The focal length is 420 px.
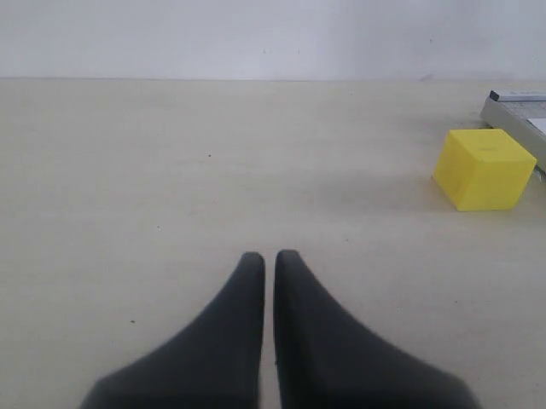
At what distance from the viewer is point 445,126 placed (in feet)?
1.873

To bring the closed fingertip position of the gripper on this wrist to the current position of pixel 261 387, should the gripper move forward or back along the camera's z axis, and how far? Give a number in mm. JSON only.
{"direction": "forward", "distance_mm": 146}

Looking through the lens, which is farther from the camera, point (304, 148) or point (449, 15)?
point (449, 15)

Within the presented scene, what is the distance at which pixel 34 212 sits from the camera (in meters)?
0.382

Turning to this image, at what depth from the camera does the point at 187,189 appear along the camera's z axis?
422 mm

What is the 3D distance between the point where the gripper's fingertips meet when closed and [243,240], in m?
0.249

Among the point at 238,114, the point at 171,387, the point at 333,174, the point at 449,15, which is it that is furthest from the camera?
the point at 449,15

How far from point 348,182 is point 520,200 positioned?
178 millimetres

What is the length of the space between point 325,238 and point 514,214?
7.86 inches

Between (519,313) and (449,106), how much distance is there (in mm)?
377

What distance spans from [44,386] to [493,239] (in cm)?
37.3

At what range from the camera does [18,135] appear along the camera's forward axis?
48.6 cm

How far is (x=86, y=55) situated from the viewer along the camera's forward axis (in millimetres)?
618

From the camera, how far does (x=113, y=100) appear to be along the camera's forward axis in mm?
574

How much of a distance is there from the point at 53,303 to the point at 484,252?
0.352m

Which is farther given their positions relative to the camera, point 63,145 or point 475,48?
point 475,48

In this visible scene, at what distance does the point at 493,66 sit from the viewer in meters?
0.701

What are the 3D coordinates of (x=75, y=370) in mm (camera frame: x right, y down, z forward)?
(-122, 116, 265)

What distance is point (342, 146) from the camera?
20.15 inches

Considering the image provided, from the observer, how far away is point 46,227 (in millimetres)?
366

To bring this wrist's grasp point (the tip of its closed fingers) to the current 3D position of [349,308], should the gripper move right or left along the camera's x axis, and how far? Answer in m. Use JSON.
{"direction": "right", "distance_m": 0.057}

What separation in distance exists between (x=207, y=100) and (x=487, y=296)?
42.2 cm

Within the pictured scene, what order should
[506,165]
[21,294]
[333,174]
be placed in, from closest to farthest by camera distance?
[21,294], [506,165], [333,174]

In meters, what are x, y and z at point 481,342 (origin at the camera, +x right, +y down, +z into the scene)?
(0.148, 0.110, 0.298)

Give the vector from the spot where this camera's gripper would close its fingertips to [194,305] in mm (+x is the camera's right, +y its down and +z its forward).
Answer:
(-58, 56, 190)

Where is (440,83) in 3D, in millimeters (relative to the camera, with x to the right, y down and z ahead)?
(280, -170, 701)

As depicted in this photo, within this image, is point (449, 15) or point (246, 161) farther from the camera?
point (449, 15)
